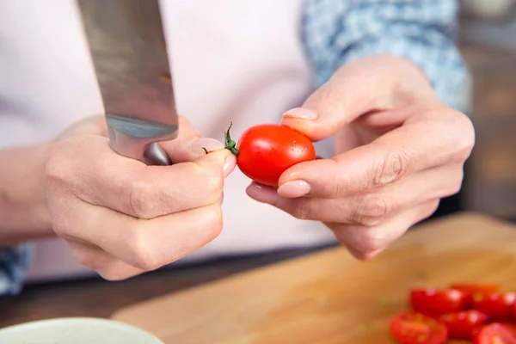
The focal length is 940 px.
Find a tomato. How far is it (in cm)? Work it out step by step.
Pixel: (270, 151)
Edges: (233, 153), (314, 147)
Span in the image = √((314 - 233)² + (153 - 147)²) = 81 px
True span ≈ 3.3 cm
Depth = focal length · true span / span in the image = 940 · 3.3 / 81 = 38.3 cm
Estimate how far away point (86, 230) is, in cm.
36.3
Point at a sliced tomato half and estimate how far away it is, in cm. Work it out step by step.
Pixel: (437, 301)
Edges: (410, 300), (466, 302)
Span in the image = √((466 - 410)² + (302 - 300)²) = 56 px
True span ≈ 2.8 cm
Depth = focal length · true span / span in the image = 940 · 2.8 / 56 = 47.0 cm
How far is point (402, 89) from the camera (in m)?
0.43
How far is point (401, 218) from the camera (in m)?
0.43
